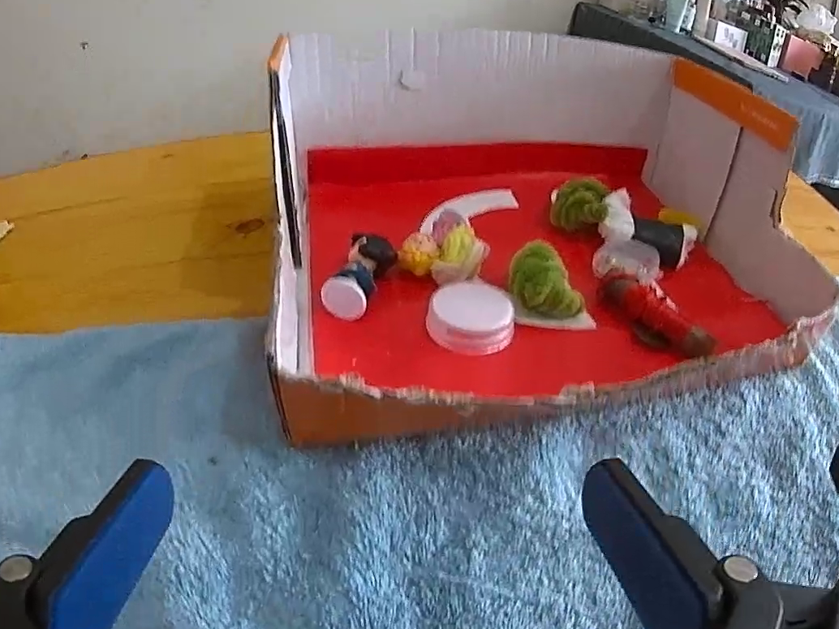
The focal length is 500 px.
If a banner gradually covered the image from the bottom up, which of the red doll near <651, 306> or the curved white strip would be hidden first?
[a] the curved white strip [b] the red doll
b
First claim: the white round lid is not nearer the camera than the curved white strip. Second claim: the curved white strip is not nearer the camera than the white round lid. Which is accurate, the second claim or the first claim?
[a] the second claim [b] the first claim
a
To place a cup beside the curved white strip on the side away from the black-and-white doll near <659, 234>, should it go right or left of the curved white strip in the image?
[a] right [b] left
b
If the red doll near <651, 306> and the curved white strip were swept leftward together in the camera's view, which of the red doll near <651, 306> or the curved white strip would be at the back, liable to be bumped from behind?
[a] the red doll [b] the curved white strip
a
From this camera angle, which side of the white round lid should you search to find the black-and-white doll near <659, 234>: left or right?
[a] right [b] left
a
If the robot turns its camera a little to the left, does the red doll near <651, 306> move toward the middle of the view?
[a] no [b] yes
a
